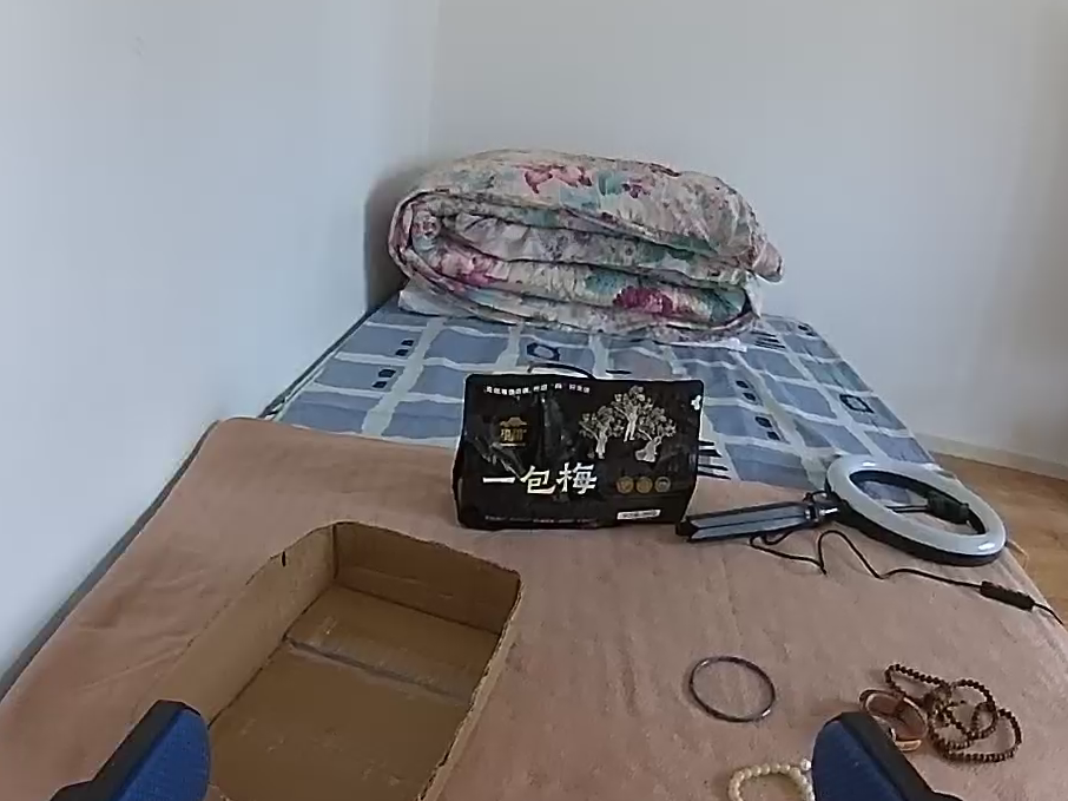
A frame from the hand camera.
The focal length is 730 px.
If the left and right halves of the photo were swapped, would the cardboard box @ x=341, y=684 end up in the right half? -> yes
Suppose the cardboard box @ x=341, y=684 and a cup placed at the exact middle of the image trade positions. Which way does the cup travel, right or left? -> left
